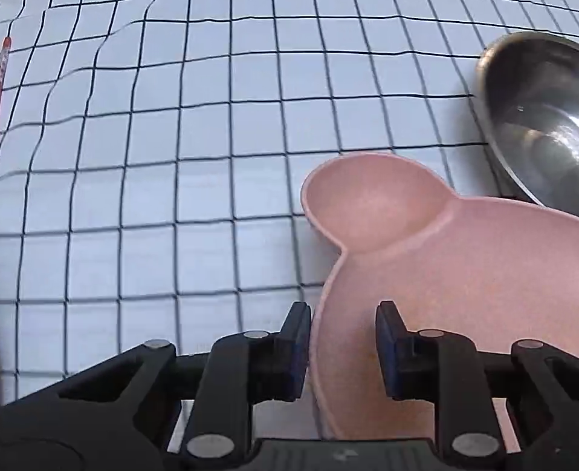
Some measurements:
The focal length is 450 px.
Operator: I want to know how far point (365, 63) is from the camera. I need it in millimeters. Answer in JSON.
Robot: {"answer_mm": 351}
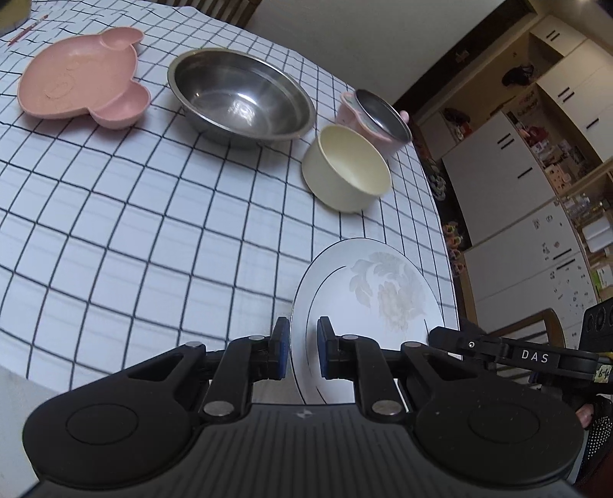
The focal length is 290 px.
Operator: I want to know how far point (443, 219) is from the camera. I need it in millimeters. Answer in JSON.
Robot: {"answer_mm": 2216}
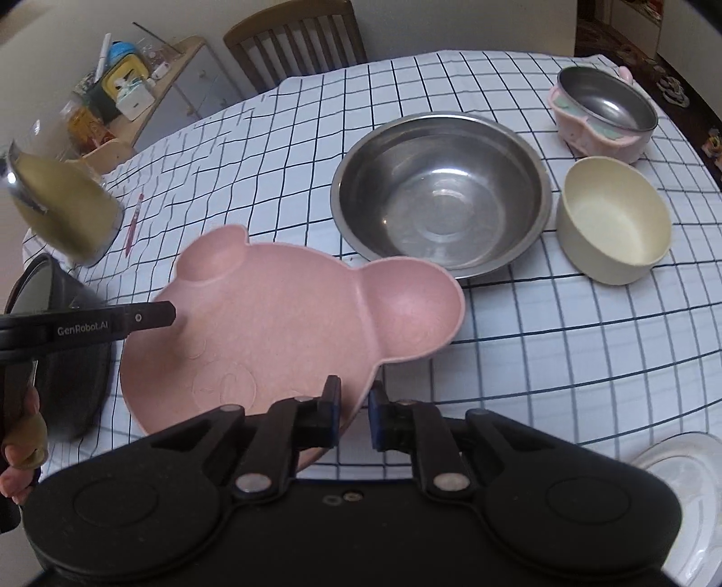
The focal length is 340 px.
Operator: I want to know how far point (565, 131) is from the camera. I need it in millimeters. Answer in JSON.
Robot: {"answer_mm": 268}
